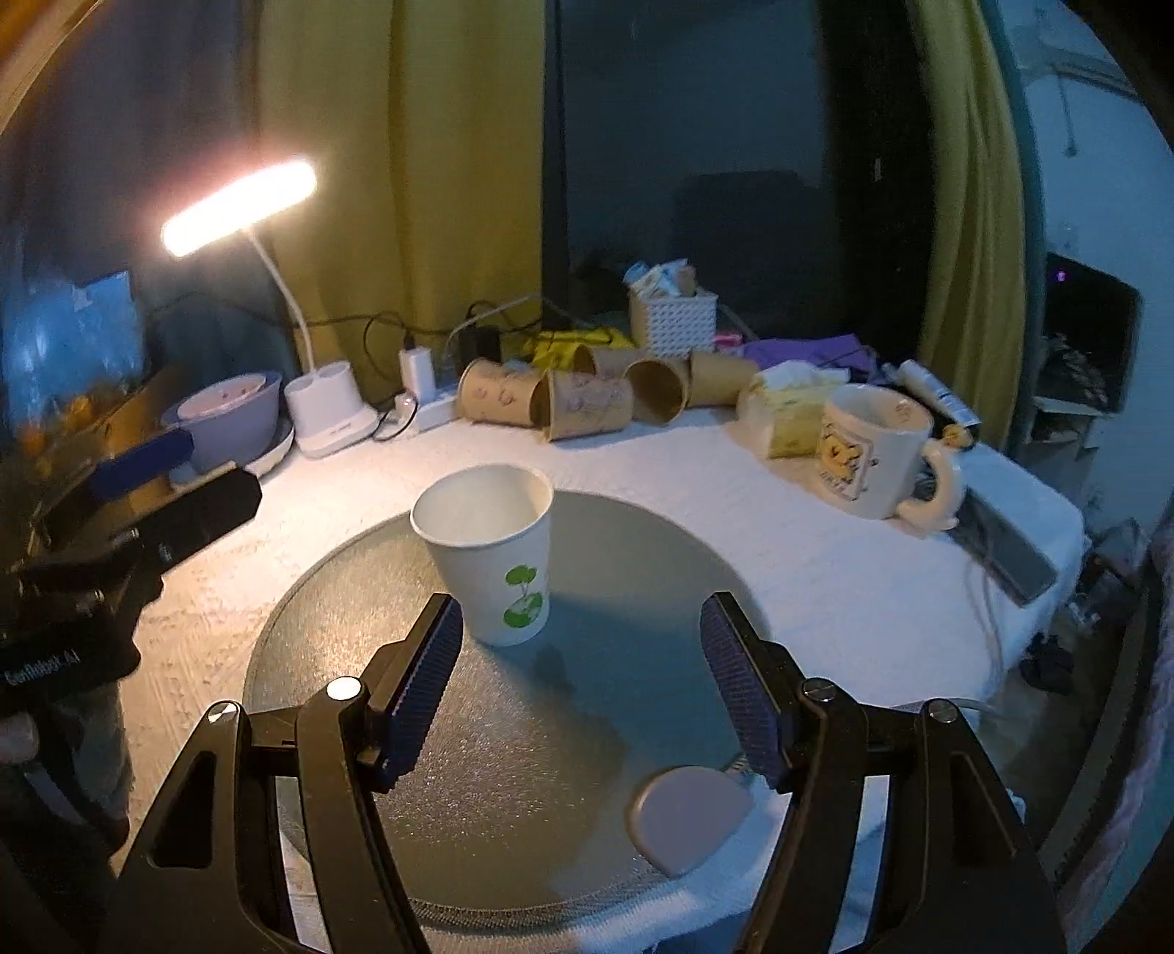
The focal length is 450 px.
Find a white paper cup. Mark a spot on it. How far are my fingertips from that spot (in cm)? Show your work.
Where the fingertips would meet: pixel (585, 604), depth: about 12.9 cm
White paper cup: pixel (483, 521), depth: about 25.2 cm
Forward = object depth - fingertip depth = 25.2 - 12.9 = 12.3 cm
Right of the fingertips: about -5.7 cm
Down from the fingertips: about -1.3 cm
Straight-line distance = sqrt(forward^2 + right^2 + down^2) = sqrt(12.3^2 + (-5.7)^2 + (-1.3)^2) = 13.6 cm
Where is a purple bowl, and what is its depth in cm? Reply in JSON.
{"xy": [238, 432], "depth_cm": 37.8}
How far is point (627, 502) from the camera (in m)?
0.35
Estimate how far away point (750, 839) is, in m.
0.14
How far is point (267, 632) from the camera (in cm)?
23.4
